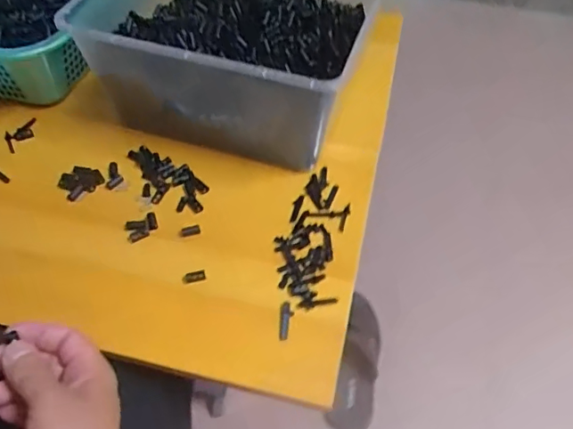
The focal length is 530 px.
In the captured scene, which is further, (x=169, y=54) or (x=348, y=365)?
(x=348, y=365)

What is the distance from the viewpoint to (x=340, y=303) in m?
0.487

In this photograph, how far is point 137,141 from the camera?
61.0 centimetres

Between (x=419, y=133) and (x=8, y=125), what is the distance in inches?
65.89

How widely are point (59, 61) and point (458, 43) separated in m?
1.680

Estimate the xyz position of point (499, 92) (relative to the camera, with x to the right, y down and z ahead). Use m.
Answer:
(0.767, -0.441, 1.916)

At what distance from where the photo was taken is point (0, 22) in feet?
2.094

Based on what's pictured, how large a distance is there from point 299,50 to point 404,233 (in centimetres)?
153.8

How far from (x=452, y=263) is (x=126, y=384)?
65.97 inches

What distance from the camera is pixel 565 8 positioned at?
1788mm

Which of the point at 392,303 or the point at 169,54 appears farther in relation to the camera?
the point at 392,303

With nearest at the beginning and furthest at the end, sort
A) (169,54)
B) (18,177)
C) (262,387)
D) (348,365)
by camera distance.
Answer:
(262,387) < (169,54) < (18,177) < (348,365)

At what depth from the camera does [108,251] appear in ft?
1.702

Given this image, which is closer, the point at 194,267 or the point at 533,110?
the point at 194,267

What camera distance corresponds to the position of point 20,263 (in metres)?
0.512

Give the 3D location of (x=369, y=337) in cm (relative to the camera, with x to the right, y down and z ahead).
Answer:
(14.7, 21.9, 94.2)

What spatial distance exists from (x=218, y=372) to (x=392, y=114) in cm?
181.5

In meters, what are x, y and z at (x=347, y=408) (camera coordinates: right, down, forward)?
(0.107, 0.337, 0.924)

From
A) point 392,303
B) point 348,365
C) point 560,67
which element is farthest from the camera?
point 392,303

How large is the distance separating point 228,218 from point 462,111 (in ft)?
5.434

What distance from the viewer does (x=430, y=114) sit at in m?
2.045

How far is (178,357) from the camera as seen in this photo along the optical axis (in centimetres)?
45.5

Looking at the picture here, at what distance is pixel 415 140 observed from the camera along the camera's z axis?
206.1 cm
